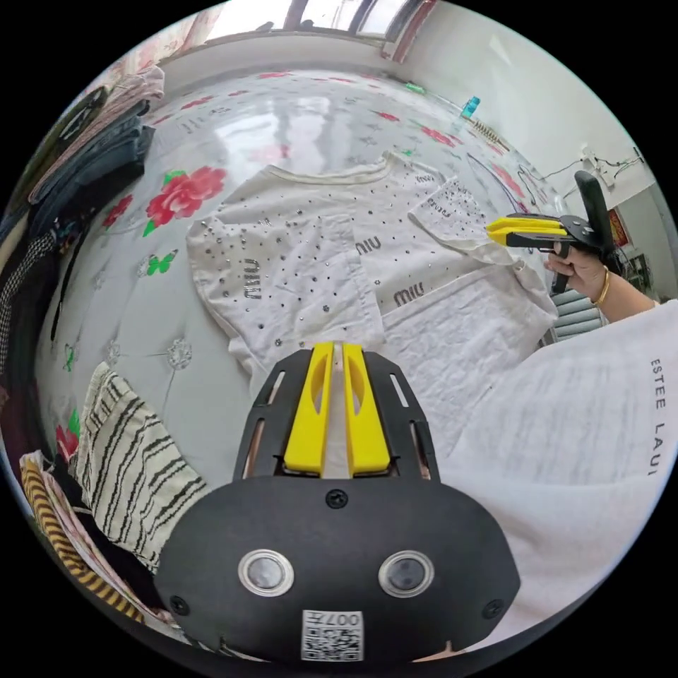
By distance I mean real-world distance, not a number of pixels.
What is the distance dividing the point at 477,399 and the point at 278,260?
0.973 feet

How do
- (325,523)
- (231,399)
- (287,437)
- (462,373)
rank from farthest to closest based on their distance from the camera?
(462,373) → (231,399) → (287,437) → (325,523)

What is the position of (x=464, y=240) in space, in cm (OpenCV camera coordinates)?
(19.7, -16.9, 25.7)

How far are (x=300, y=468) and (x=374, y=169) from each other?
0.414m

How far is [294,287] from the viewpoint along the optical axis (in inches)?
7.73

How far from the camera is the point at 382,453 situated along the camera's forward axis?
64mm

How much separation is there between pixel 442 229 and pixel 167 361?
411 mm

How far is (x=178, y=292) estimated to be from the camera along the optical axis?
180 mm

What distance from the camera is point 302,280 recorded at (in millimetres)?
201

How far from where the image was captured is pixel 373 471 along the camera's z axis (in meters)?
0.061

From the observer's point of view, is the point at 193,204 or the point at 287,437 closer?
the point at 287,437

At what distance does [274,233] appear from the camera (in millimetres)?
204

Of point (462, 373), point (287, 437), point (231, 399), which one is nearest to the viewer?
point (287, 437)

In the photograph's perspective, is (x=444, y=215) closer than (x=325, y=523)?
No

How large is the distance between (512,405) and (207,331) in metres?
0.430

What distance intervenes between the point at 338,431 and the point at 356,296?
13.8cm

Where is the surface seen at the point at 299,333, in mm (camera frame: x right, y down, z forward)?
(-40, -12, 189)

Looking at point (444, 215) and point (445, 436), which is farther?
point (444, 215)

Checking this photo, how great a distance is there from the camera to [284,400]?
82 millimetres

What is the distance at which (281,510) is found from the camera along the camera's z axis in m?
0.042

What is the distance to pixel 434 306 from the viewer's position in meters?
0.233

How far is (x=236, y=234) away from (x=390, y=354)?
215 millimetres

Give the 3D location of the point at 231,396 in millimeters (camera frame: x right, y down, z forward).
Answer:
(-109, 50, 178)
